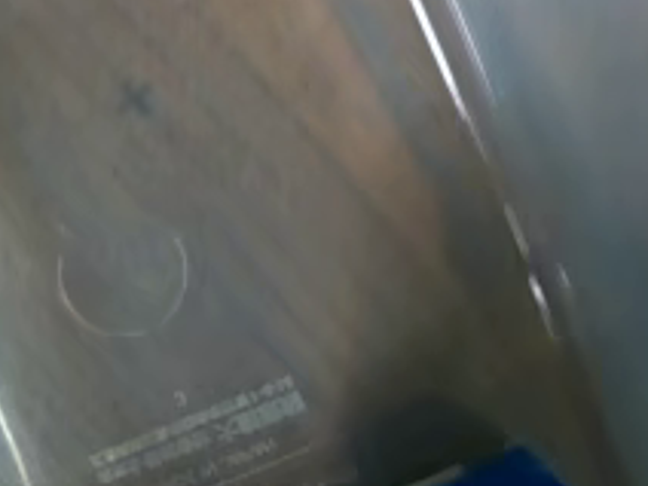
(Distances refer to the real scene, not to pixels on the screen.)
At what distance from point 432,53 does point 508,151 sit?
0.019m

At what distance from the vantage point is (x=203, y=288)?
0.510 feet

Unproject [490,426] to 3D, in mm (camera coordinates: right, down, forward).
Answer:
(26, 29, 164)

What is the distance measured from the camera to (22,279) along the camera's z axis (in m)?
0.151

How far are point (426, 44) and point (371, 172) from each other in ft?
0.066

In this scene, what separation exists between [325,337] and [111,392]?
35 mm

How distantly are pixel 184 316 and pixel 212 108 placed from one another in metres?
0.032

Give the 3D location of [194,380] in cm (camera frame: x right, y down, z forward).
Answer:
(-2.1, 2.2, 15.7)

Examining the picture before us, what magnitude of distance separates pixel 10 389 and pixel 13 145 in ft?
0.128

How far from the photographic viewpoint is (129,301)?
0.154 meters

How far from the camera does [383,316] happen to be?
160 millimetres

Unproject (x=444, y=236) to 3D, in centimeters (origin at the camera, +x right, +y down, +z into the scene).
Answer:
(1.8, -0.1, 16.0)

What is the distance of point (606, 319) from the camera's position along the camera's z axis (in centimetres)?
16.5

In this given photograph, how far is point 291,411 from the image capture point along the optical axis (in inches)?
6.27

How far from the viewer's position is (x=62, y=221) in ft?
0.497

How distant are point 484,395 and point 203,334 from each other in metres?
0.045

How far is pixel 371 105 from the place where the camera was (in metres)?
0.157

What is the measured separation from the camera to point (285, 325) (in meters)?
0.158
